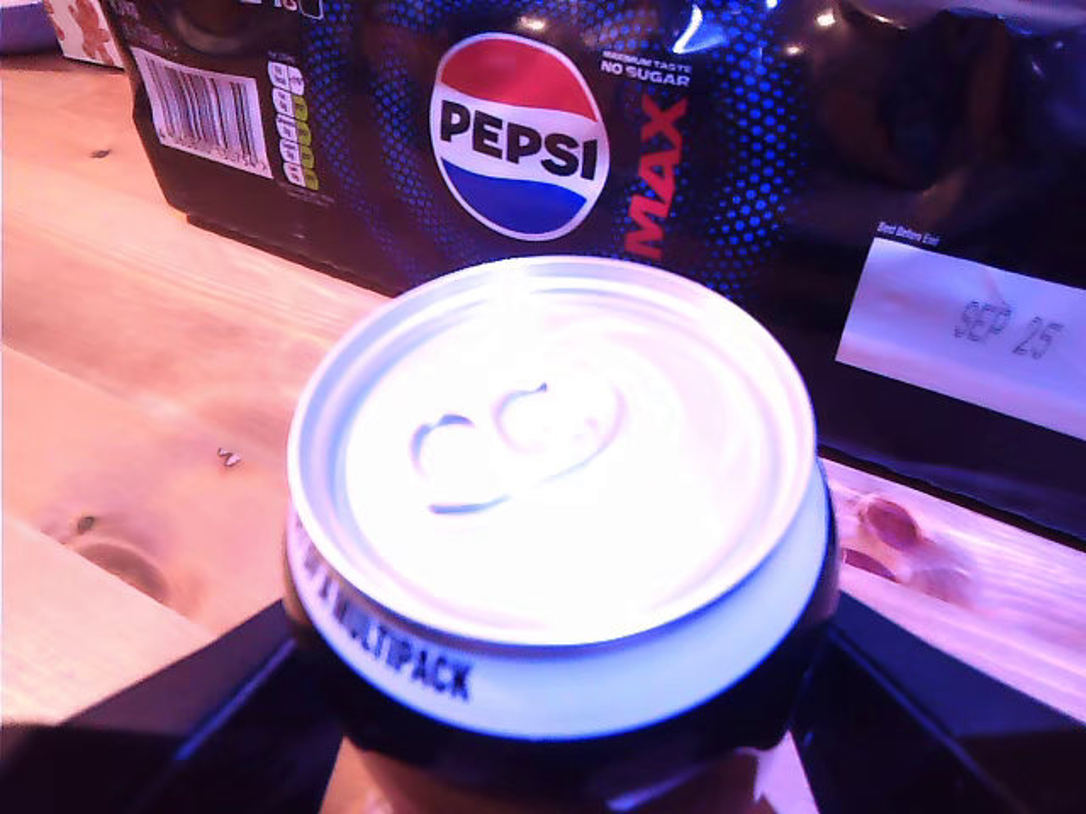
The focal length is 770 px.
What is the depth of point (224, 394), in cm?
25.2
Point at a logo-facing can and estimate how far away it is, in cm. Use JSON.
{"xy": [564, 560], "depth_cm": 7.0}
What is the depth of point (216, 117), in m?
0.273
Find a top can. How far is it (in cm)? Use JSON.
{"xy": [552, 450], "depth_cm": 8.0}
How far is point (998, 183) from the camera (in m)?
0.161
